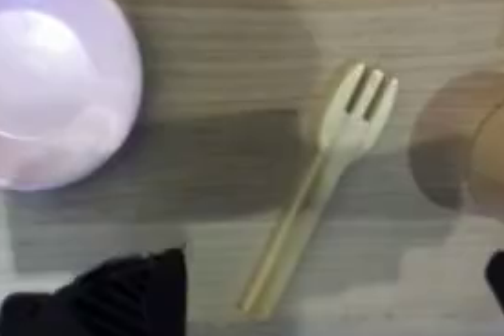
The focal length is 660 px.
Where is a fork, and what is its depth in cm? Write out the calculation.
Position in the image: (346, 128)
Opposite edges: (237, 305), (380, 69)
Size in the image = sqrt((380 - 237)^2 + (305 - 69)^2) = 276 px
True size: about 11.2 cm
Distance = focal length * true size / size in the image = 660 * 11.2 / 276 = 26.8 cm
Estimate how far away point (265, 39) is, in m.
0.25
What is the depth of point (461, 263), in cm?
29.9
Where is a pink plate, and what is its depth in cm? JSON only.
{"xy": [21, 55], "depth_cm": 23.0}
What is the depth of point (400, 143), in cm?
27.3
